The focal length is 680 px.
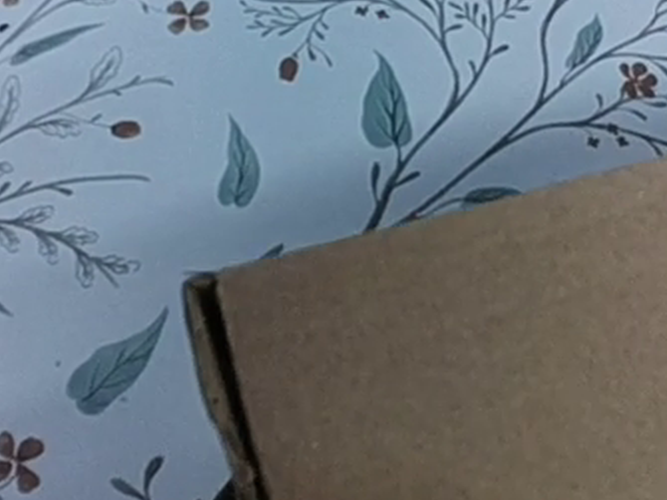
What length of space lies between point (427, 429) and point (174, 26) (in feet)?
0.527

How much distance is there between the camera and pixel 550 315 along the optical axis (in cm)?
7.2

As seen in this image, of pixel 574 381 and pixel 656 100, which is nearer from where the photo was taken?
pixel 574 381

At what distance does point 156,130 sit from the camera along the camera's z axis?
17.9cm

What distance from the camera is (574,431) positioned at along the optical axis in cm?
6.6

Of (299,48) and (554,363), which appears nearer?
(554,363)

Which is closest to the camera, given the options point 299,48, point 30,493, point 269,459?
point 269,459

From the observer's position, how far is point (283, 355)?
0.070m

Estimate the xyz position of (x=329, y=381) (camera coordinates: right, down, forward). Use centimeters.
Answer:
(-0.1, 1.4, 6.9)

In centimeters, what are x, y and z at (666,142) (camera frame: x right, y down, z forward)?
(10.6, -3.2, 19.7)

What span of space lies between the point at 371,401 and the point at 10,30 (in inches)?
6.89

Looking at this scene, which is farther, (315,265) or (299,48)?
(299,48)

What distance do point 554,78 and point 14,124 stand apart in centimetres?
16.3

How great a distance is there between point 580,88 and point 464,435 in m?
0.163

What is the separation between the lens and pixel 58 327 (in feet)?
0.518

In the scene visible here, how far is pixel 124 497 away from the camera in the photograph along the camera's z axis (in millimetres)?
146

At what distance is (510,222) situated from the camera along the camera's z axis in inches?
3.06

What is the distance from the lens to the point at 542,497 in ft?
0.210

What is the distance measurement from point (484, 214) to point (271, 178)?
0.349 feet

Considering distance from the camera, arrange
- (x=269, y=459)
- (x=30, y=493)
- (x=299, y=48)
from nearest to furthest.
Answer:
1. (x=269, y=459)
2. (x=30, y=493)
3. (x=299, y=48)

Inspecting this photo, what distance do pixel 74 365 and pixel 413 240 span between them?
4.37 inches

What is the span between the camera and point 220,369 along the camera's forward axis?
7.1cm

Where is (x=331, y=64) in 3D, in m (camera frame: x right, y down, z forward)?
(-0.001, -0.054, 0.192)
